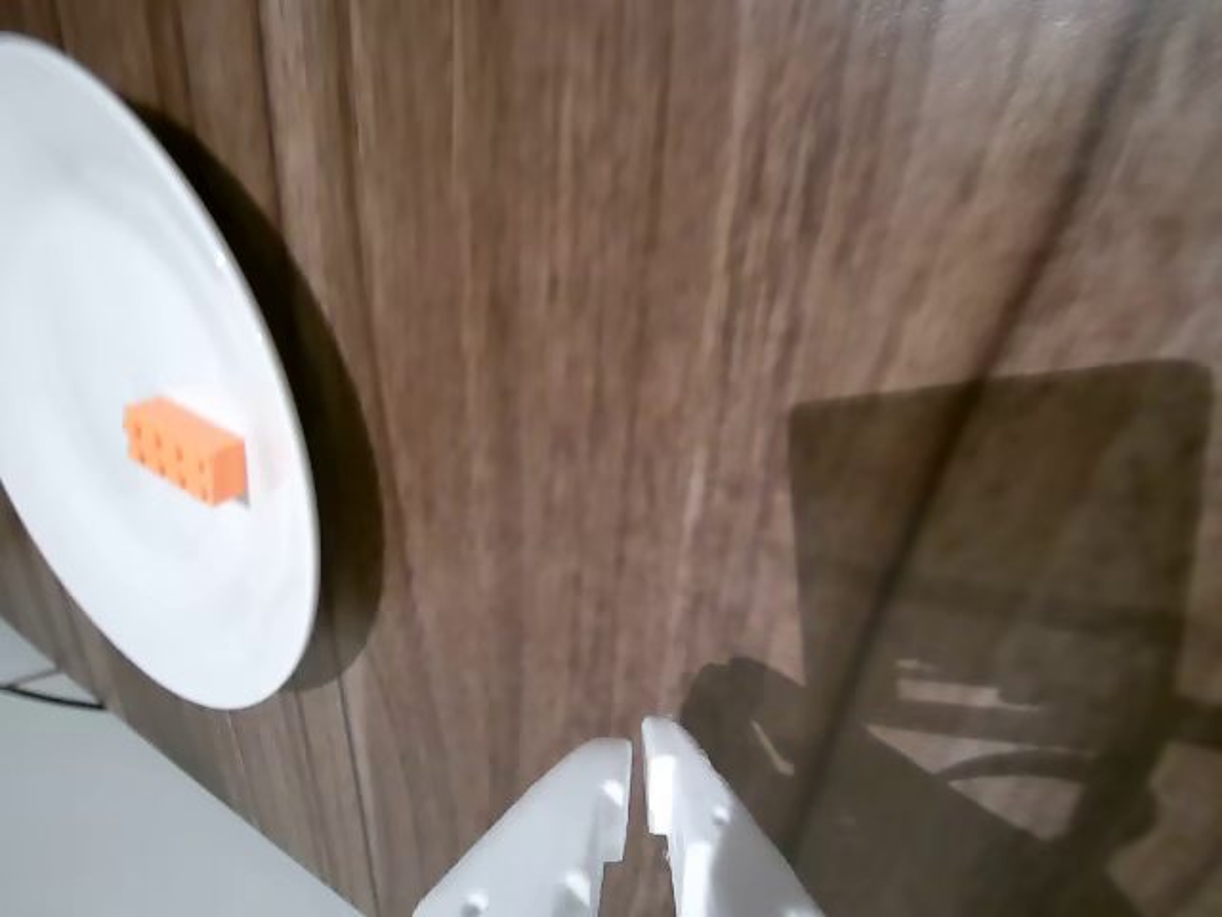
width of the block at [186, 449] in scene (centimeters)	2
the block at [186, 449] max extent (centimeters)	4
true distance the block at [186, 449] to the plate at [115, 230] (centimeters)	7
